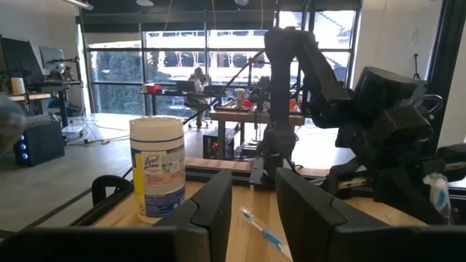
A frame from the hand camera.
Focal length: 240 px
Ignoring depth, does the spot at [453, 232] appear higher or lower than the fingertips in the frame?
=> lower
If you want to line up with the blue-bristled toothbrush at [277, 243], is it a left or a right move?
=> right
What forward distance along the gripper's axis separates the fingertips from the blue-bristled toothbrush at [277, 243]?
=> about 24.1 centimeters
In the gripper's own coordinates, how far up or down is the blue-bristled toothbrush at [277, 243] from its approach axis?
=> down: 28.3 centimeters
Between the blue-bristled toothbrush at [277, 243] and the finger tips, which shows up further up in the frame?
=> the finger tips
